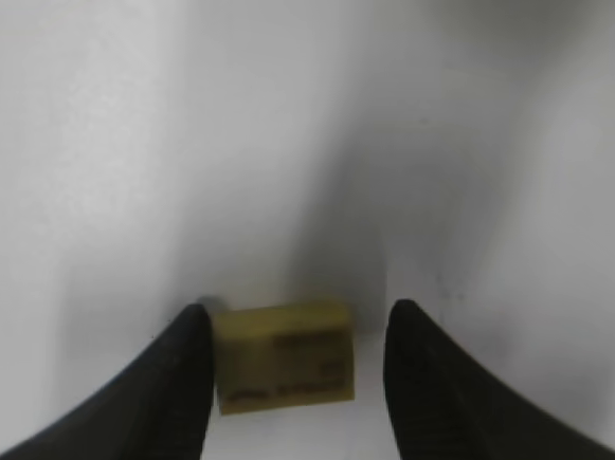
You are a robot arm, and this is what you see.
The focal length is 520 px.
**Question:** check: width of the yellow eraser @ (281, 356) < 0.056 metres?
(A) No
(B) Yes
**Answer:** (B)

